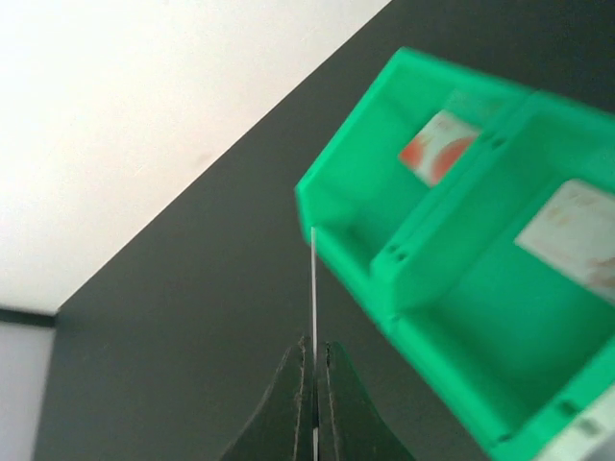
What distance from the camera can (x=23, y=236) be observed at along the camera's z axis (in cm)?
66.9

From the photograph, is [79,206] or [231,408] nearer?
[231,408]

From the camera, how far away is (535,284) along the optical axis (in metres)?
0.252

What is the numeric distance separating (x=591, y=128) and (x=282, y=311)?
30.5 cm

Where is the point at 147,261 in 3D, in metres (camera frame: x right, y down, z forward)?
(-0.271, 0.052, 0.651)

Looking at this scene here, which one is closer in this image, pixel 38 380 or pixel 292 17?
pixel 292 17

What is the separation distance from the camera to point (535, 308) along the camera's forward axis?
248mm

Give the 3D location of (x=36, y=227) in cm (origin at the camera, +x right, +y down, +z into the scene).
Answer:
(-46.9, -0.8, 65.4)

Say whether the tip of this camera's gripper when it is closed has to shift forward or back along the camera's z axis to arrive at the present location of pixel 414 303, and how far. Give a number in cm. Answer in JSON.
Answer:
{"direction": "forward", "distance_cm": 17.2}

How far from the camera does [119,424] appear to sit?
0.549 m

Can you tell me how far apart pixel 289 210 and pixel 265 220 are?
0.040 metres

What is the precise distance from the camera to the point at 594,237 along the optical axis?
0.237 metres

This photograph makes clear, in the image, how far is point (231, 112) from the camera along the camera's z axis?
53.4 centimetres

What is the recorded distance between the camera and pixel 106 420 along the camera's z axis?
57.9 centimetres

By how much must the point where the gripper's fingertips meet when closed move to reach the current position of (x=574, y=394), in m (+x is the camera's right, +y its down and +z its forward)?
(0.118, 0.039, 0.070)

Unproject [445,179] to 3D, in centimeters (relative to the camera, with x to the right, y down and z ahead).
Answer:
(8.9, -3.3, 23.5)

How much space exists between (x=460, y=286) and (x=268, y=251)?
9.10 inches

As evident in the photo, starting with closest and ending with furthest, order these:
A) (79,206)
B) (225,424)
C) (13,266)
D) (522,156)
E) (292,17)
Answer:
(522,156) < (225,424) < (292,17) < (79,206) < (13,266)

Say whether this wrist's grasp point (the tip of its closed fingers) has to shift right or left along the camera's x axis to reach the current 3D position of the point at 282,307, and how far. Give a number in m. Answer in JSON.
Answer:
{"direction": "left", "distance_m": 0.026}

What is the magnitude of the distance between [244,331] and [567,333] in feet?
1.016

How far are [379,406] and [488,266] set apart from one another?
0.139 metres

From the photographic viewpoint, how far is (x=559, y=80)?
28.5 cm

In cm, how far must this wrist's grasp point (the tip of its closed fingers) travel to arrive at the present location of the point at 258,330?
33.3

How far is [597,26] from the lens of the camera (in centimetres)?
28.1

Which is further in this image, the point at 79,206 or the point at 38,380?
the point at 38,380

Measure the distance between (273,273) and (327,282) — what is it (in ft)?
0.262

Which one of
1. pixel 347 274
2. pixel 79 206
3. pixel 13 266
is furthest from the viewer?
pixel 13 266
